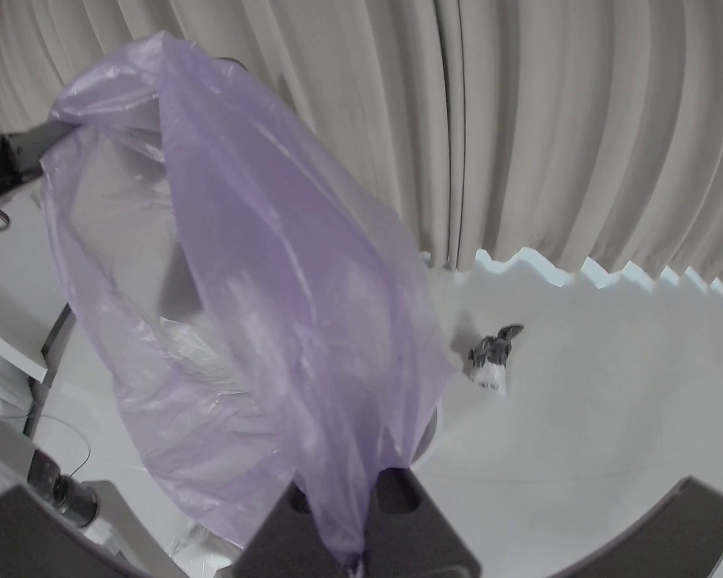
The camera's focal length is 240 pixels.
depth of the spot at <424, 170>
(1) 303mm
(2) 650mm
(2) 650mm
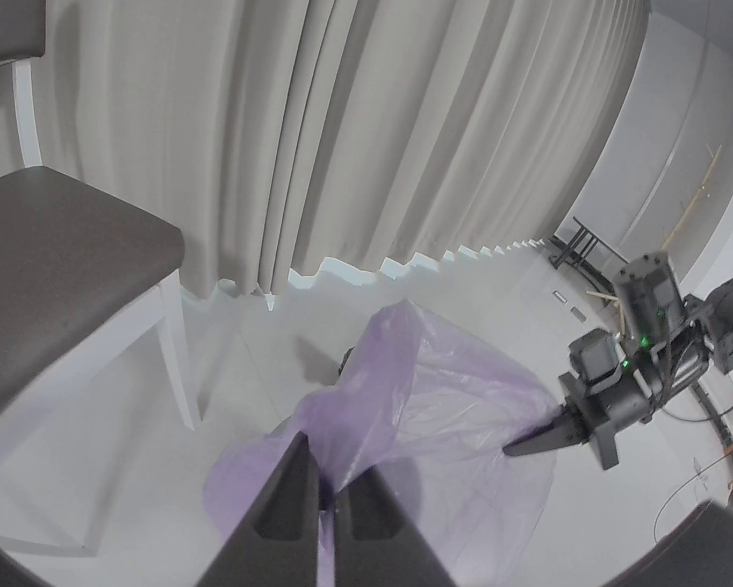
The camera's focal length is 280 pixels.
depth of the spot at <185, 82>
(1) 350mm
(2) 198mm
(1) 350mm
